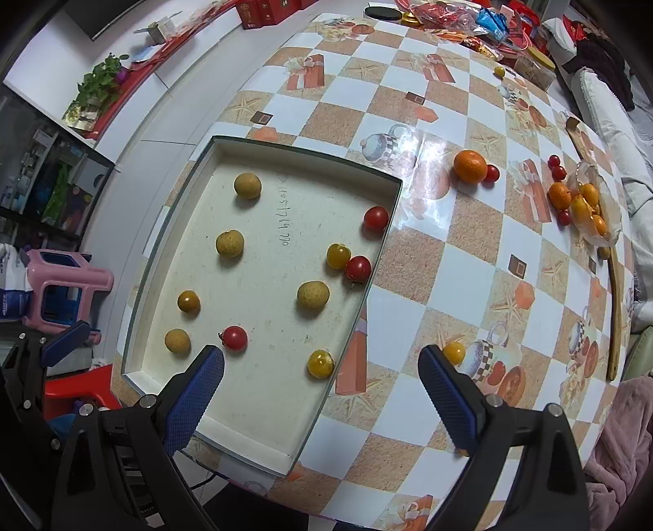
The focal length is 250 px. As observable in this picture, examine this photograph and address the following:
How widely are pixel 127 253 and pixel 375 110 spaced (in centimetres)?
116.7

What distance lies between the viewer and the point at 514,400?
0.619ft

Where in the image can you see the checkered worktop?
(449, 261)

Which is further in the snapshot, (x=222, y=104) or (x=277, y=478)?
(x=222, y=104)

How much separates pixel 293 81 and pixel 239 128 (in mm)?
107

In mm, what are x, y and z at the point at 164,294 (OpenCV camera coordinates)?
(-173, 18, 240)

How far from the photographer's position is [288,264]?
0.230m

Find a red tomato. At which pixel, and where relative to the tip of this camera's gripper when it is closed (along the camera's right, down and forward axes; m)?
[492,172], offset (0.190, -0.154, 0.083)

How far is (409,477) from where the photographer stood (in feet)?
0.625

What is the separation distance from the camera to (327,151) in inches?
9.84

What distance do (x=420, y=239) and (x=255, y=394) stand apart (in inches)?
8.51

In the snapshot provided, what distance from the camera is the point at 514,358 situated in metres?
0.197

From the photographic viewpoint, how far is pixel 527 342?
197 mm

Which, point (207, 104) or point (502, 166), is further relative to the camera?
point (207, 104)

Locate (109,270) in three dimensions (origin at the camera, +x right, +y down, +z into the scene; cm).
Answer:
(-102.7, -4.2, 90.6)

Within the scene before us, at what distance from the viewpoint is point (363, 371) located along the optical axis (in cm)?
21.5

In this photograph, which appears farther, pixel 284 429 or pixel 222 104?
pixel 222 104

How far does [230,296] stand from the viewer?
0.230m

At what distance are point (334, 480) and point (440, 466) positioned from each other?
11.5cm
